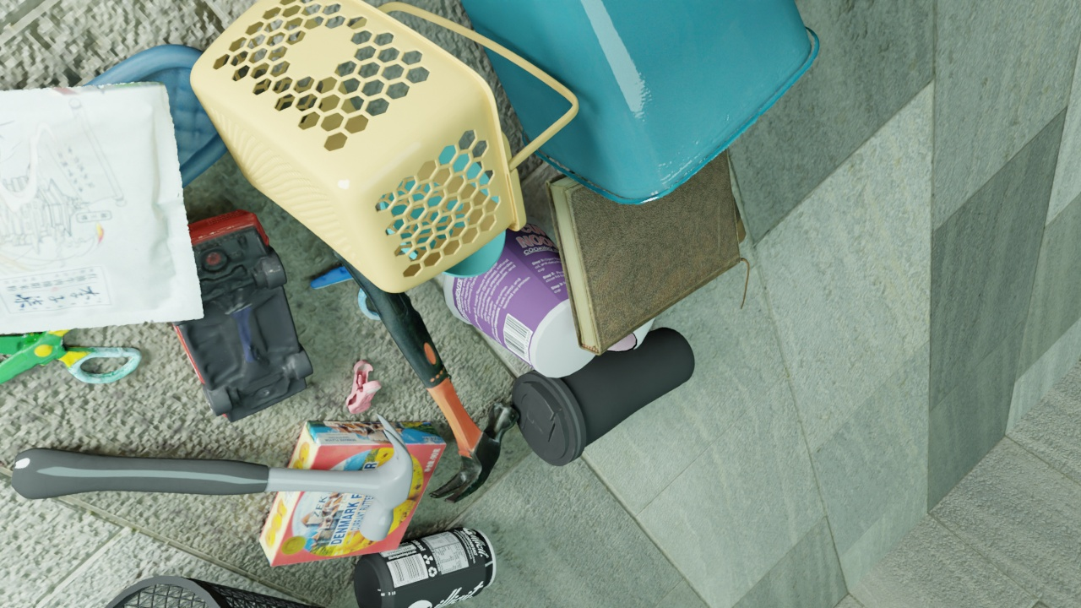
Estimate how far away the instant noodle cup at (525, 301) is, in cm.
71.0
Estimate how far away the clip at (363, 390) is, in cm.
71.0
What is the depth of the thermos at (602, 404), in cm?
87.4
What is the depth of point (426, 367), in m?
0.689
